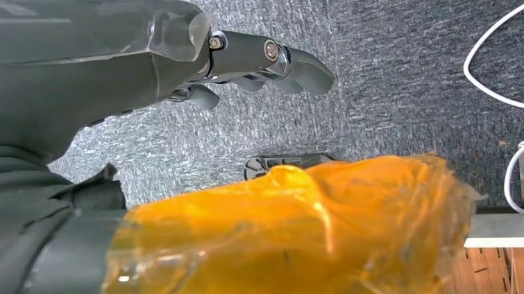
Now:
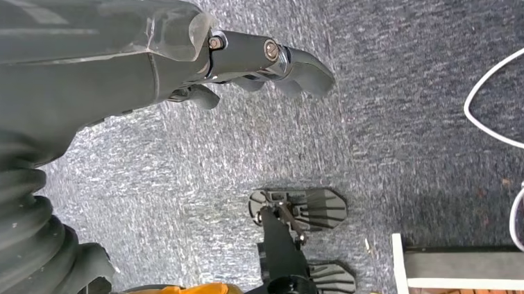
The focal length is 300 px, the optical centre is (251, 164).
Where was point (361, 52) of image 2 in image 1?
[359, 11]
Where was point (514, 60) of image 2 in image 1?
[518, 15]
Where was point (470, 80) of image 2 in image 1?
[471, 37]
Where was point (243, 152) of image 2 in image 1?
[239, 119]
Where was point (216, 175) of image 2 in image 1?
[212, 143]
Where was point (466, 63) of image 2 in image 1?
[468, 20]
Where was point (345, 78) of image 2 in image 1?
[343, 39]
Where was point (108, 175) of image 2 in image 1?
[103, 147]
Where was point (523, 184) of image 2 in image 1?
[520, 144]
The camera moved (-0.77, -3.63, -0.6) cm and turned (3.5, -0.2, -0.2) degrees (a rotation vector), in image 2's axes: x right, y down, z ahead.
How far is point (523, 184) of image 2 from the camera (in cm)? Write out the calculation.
Match in image 1: (520, 144)
Lens distortion: small
With the camera's turn undone = (520, 144) rotated by (-3.5, 0.2, 0.2) degrees = (521, 163)
Shift in y = 163 - 184 = -21 px
Pixels from centre = 163 - 164 = -1 px
Depth = (focal length * move down - pixels from centre * move ahead) / shift = (300 * (-3.63) - (-1) * (-0.6)) / (-21) = (-1089 - 0.6) / (-21) = -1089.6 / (-21) = 51.9 cm
